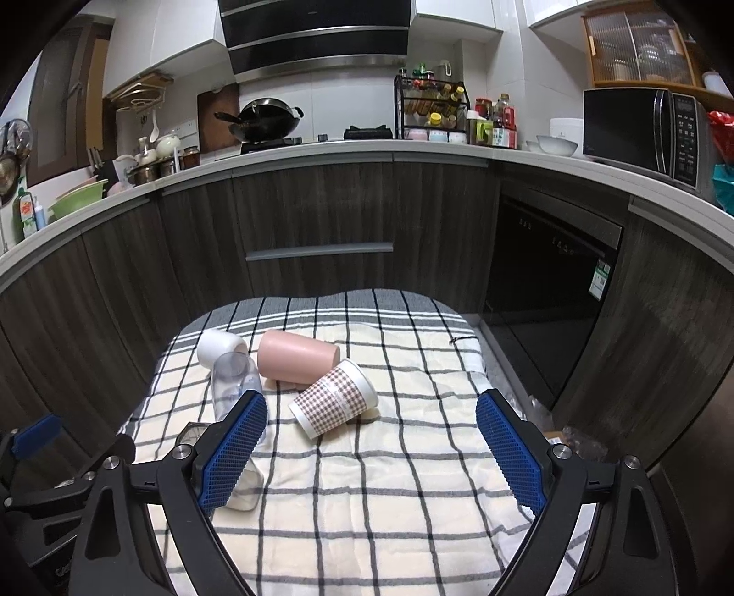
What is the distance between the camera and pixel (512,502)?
I'd say 229 millimeters.
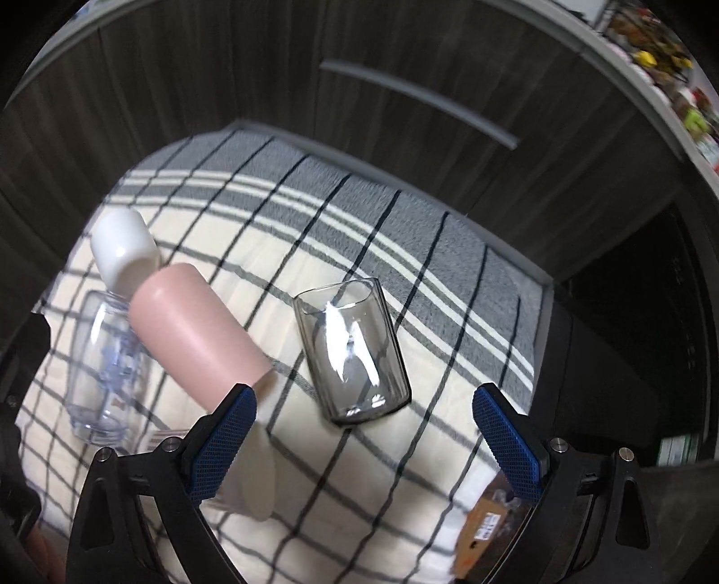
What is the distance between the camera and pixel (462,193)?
I'd say 772 millimeters.
